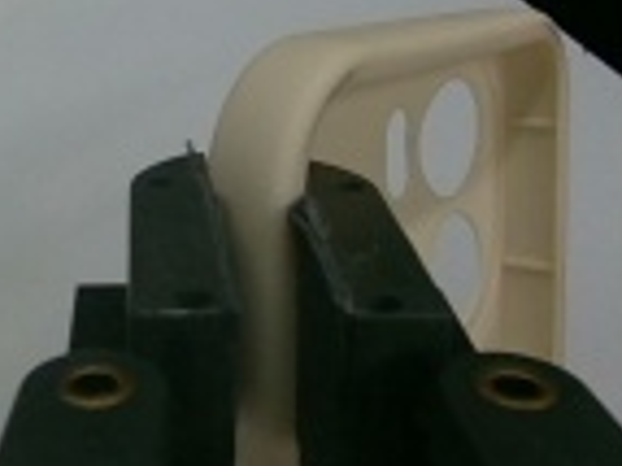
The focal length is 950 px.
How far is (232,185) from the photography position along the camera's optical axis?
3.98 inches

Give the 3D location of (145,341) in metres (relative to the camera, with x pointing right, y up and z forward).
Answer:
(-0.014, -0.009, 0.077)

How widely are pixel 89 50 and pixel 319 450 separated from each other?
27.1cm

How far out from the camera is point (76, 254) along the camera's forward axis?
28.0cm

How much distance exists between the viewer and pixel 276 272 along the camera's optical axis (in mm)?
98

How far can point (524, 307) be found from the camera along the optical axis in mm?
236

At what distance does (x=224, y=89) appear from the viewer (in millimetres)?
345

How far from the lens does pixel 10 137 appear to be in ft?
0.968

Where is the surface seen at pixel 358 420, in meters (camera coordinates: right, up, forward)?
(0.004, -0.015, 0.080)

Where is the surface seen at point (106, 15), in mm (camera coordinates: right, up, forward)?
(-77, 82, 345)

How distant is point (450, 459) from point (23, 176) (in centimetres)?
24.2

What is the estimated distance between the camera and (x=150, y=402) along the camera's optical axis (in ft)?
0.226

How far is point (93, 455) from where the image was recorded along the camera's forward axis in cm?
6.3

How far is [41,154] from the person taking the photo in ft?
0.971
